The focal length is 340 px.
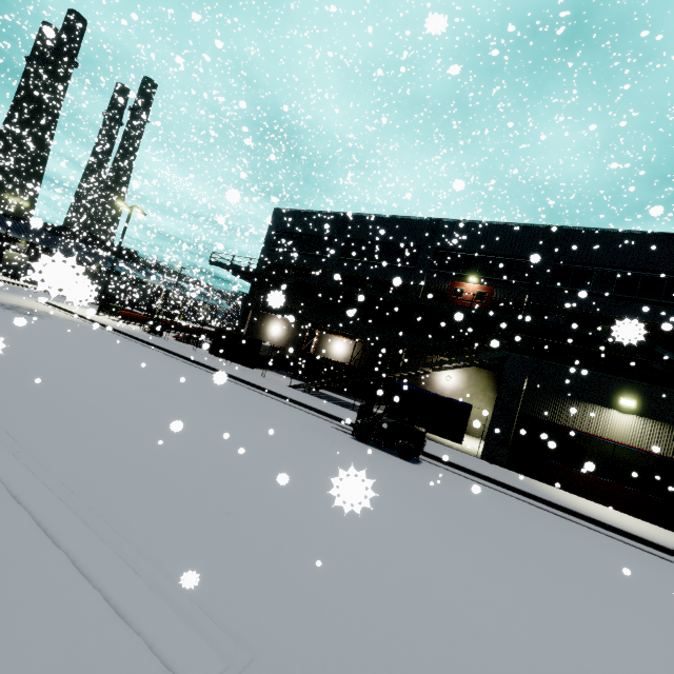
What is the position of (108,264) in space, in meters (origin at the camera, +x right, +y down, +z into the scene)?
(-37.91, -11.99, 56.03)

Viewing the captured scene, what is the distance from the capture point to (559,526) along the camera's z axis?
9742mm

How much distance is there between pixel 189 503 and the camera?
17.8 feet

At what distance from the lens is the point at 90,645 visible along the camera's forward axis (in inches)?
104

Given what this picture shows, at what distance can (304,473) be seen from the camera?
8.12m

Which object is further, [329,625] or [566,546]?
[566,546]

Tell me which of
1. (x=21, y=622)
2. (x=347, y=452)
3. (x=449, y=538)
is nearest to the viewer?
(x=21, y=622)

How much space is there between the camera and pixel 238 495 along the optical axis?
6.16 m

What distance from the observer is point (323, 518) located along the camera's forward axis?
6.21 m

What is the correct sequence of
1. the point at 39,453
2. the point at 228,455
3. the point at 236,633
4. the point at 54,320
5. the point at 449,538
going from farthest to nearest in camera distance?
1. the point at 54,320
2. the point at 228,455
3. the point at 449,538
4. the point at 39,453
5. the point at 236,633

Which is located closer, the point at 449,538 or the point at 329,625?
the point at 329,625

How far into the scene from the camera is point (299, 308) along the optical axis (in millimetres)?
30484

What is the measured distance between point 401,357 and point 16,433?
22.3m

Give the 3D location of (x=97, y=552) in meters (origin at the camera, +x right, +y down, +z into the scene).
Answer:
(-2.50, 2.25, 3.52)

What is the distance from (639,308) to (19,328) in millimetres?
32952

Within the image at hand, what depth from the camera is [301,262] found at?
1244 inches

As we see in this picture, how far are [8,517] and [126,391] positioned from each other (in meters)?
7.54

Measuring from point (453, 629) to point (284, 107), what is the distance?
1158cm

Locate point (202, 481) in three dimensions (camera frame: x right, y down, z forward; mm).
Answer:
(-2509, 2706, 6297)

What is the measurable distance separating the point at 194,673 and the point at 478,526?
7.25 meters

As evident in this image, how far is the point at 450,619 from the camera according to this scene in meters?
4.52

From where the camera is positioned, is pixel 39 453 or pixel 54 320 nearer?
pixel 39 453

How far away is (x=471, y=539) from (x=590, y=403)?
10239mm
